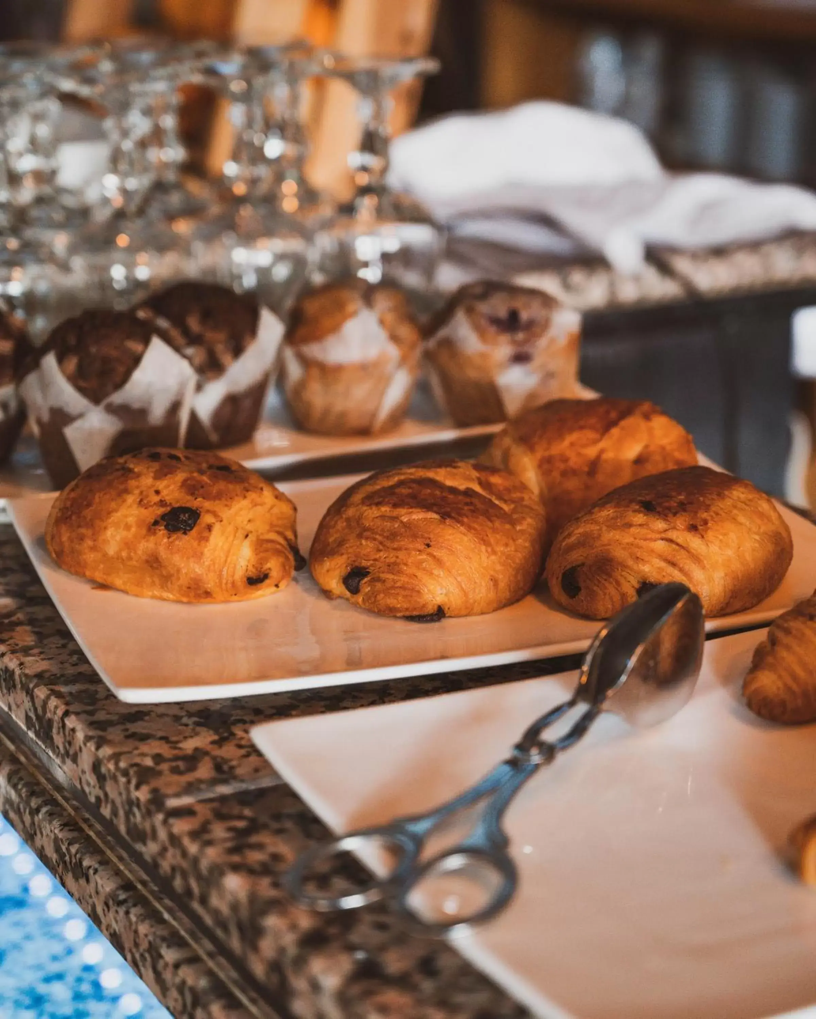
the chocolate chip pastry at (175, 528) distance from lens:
88.0 centimeters
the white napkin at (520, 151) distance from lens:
171.7 centimeters
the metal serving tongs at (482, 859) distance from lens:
70.2 centimeters
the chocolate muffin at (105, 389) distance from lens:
100.6 centimeters
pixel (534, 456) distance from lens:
96.3 centimeters
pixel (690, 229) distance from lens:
159.2 centimeters
